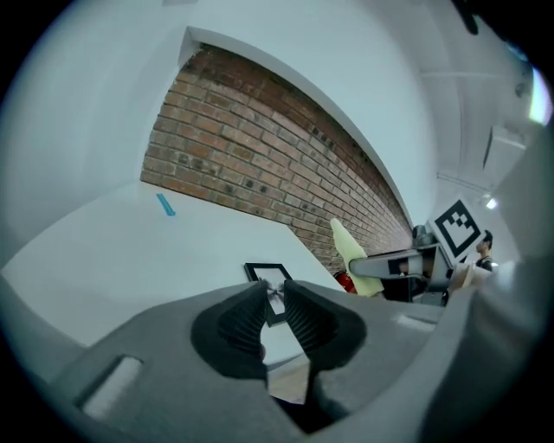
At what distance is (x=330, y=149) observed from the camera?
708 millimetres

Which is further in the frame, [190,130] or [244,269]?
[190,130]

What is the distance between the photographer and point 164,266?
190 mm

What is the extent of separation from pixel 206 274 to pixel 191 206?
34.0cm

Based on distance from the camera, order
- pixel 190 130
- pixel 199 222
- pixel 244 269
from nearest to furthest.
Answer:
1. pixel 244 269
2. pixel 199 222
3. pixel 190 130

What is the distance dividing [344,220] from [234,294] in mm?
1117

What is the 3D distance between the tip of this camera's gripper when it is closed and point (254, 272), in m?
0.196

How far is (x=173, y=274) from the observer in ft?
0.612

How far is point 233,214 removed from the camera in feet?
1.895

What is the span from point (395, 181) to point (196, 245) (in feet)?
4.755

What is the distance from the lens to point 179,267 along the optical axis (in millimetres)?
207

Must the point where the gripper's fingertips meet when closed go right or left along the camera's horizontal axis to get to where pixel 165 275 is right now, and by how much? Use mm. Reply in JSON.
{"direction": "left", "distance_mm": 199}

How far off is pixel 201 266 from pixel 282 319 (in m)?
0.189

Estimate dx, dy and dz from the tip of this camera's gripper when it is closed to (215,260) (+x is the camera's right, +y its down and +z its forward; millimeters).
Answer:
(-147, 40, 165)

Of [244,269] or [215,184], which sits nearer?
[244,269]

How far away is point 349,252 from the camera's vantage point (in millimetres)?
200

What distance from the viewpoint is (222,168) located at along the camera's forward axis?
54.8cm

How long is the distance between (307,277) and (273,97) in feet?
2.531

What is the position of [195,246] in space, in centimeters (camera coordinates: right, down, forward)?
(-19.5, 6.6, 28.2)

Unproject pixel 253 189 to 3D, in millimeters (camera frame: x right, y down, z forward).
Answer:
(-116, -147, 642)

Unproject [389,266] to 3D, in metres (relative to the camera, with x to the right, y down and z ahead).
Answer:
(0.148, 0.063, 0.134)

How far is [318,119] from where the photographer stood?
608 millimetres

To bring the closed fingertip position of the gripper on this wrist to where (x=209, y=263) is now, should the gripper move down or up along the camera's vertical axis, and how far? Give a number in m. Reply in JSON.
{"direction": "down", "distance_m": 0.043}

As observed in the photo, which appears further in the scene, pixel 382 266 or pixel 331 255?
pixel 331 255

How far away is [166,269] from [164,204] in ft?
0.925

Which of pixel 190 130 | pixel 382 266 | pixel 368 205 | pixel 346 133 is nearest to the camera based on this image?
pixel 382 266

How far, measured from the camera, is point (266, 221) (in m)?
0.700
